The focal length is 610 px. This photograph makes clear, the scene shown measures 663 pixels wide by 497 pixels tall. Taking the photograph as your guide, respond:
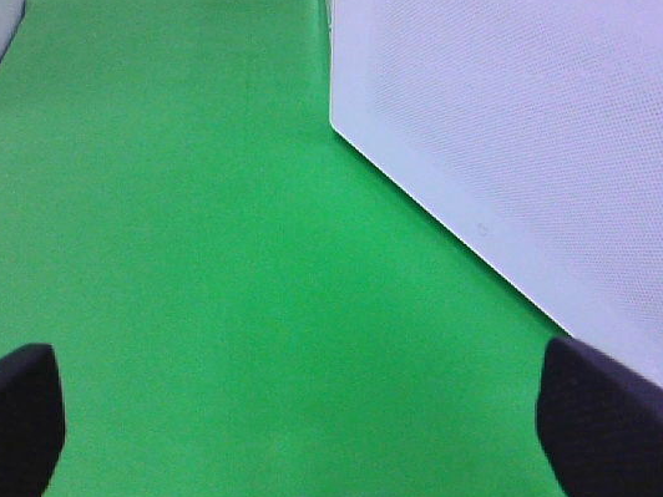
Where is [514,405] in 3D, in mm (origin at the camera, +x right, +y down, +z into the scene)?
(113, 98, 396)

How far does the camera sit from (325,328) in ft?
1.413

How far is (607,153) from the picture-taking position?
32.9 cm

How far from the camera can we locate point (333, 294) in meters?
0.450

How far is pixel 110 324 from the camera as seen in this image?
16.96 inches

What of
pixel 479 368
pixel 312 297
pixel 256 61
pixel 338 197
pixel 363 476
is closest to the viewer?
pixel 363 476

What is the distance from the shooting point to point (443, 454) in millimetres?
375

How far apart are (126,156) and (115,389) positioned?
0.762 ft

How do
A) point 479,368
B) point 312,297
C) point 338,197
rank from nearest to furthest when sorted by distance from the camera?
point 479,368
point 312,297
point 338,197

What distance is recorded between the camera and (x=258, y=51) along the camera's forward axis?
65.3 cm

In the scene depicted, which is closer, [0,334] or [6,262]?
[0,334]

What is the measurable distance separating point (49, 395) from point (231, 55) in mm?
588

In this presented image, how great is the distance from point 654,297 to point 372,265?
0.188m

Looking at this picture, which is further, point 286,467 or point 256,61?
point 256,61

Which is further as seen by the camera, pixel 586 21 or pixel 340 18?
pixel 340 18

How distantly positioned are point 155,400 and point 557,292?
0.886 ft

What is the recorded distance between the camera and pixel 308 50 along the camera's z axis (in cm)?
65.4

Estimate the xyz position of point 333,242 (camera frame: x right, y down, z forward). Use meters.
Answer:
(0.001, -0.005, 0.482)

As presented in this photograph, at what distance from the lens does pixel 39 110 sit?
58.7 centimetres

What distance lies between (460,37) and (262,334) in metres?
0.232

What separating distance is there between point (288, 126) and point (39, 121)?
23.9cm

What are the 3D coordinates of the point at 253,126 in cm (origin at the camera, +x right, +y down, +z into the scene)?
(-7.3, -11.5, 57.3)

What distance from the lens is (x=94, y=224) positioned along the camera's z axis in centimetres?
49.1
